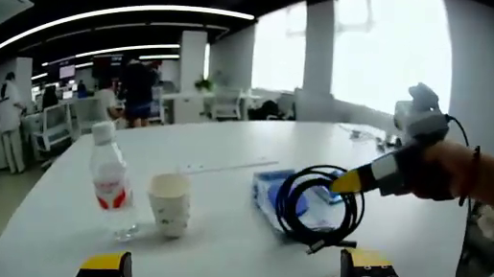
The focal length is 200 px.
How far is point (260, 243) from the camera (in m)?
0.29
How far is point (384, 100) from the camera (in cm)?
179.8
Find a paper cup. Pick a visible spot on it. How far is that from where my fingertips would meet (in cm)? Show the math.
Where the fingertips would meet: pixel (226, 245), depth ≈ 12.4 cm
Paper cup: pixel (169, 203), depth ≈ 25.8 cm
Ahead = object depth − fingertip depth = 25.8 − 12.4 = 13.4 cm
Right of the fingertips ≈ -7.8 cm
Down from the fingertips ≈ -0.1 cm
Straight-line distance = √(ahead² + right² + down²) = √(13.4² + (-7.8)² + (-0.1)²) = 15.5 cm
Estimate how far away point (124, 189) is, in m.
0.24
